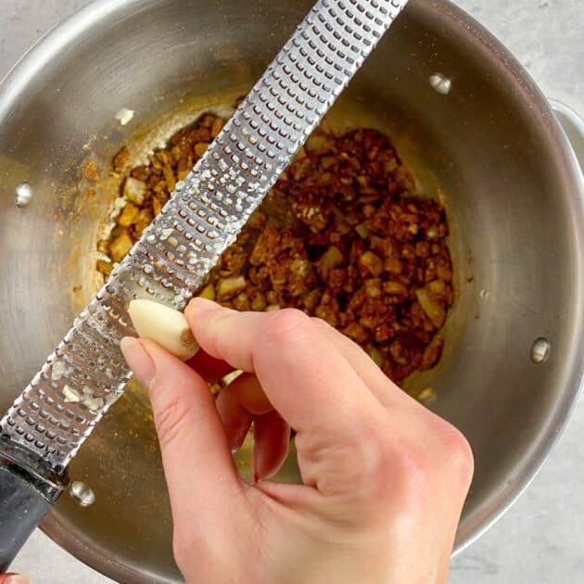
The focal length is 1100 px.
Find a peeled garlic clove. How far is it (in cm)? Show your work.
Pixel: (163, 327)
Edges: (130, 302), (196, 351)
Size in the image = √((196 − 130)² + (351 − 302)²) = 82 px
Actual size ≈ 2.6 cm
Depth = focal length × actual size ÷ size in the image = 1100 × 2.6 ÷ 82 = 34.9 cm
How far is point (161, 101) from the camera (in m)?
0.466
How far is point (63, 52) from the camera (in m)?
0.405
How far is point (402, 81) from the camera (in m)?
0.450
